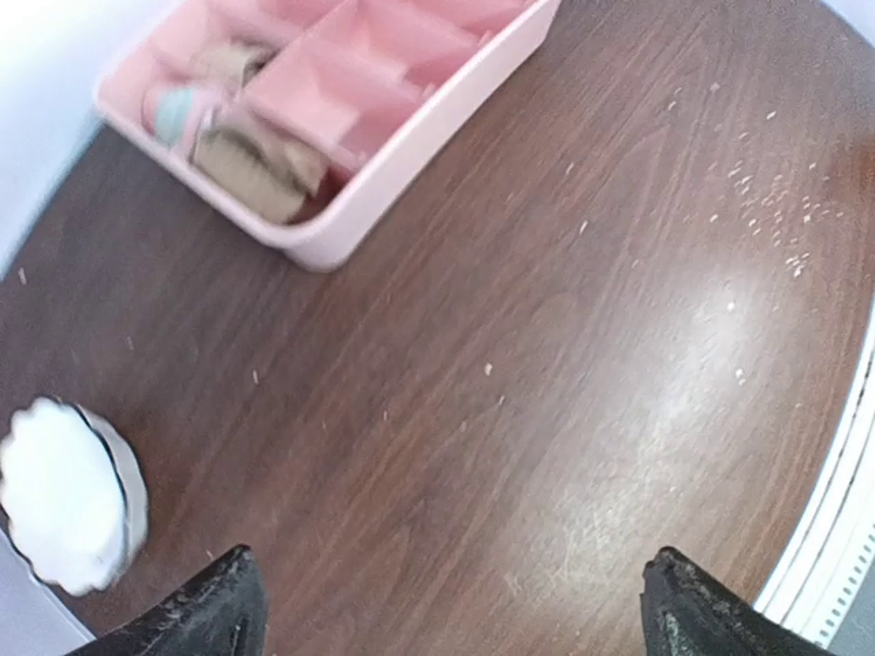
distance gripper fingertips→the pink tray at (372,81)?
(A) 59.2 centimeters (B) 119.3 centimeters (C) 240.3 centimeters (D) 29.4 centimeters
(D)

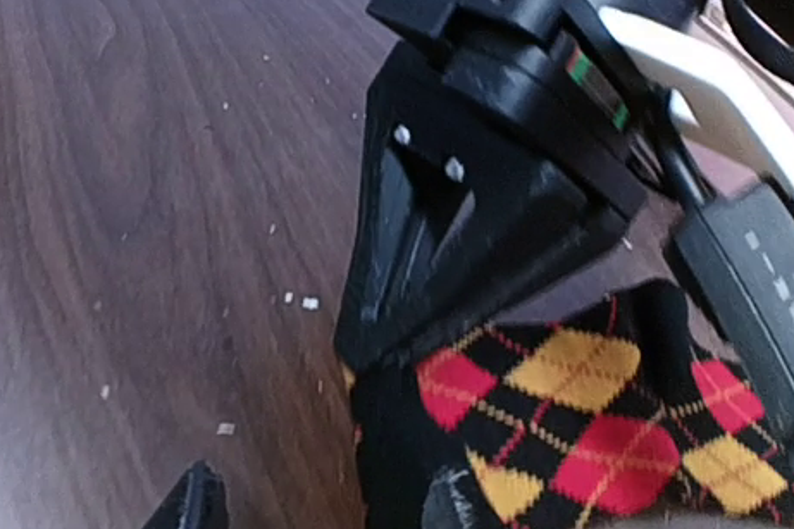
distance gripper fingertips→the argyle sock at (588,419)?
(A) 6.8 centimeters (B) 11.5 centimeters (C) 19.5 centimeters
(B)

